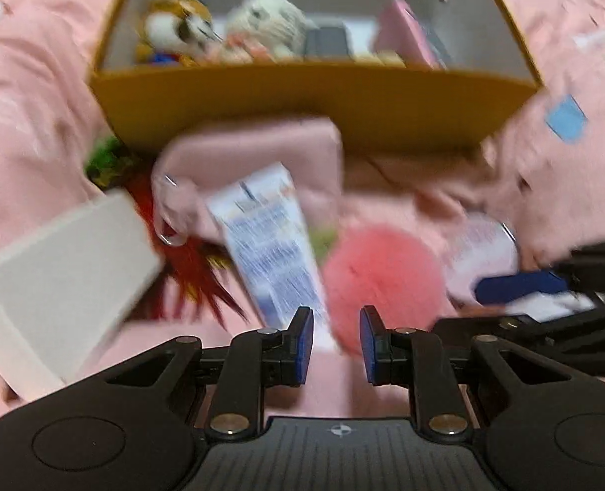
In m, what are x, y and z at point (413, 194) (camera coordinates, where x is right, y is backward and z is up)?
(0.081, -0.264, 0.037)

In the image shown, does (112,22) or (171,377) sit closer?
(171,377)

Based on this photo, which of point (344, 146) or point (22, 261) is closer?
point (22, 261)

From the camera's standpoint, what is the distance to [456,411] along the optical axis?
63 mm

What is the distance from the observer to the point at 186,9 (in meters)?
0.229

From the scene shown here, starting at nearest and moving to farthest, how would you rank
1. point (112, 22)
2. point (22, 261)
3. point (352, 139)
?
1. point (22, 261)
2. point (112, 22)
3. point (352, 139)

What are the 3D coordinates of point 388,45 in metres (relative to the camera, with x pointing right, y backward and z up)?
(0.064, -0.251, 0.155)

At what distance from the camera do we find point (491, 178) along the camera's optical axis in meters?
0.259

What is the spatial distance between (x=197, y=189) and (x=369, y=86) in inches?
4.58

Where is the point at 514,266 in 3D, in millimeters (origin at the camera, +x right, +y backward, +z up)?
(163, -253, -18)

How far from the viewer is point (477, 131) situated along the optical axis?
244mm

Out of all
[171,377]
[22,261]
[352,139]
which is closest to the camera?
[171,377]

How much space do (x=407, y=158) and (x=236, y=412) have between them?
0.246m

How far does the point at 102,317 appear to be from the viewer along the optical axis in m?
0.163

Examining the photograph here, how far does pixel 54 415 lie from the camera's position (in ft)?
0.185

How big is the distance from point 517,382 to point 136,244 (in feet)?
0.692

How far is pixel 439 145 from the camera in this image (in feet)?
0.866

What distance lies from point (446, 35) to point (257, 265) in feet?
0.898

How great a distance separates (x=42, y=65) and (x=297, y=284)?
231 millimetres

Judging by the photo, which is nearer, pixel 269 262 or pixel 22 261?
pixel 22 261

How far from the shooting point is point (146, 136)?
215 millimetres

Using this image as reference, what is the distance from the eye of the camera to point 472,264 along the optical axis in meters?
0.254

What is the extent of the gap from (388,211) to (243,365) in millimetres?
196
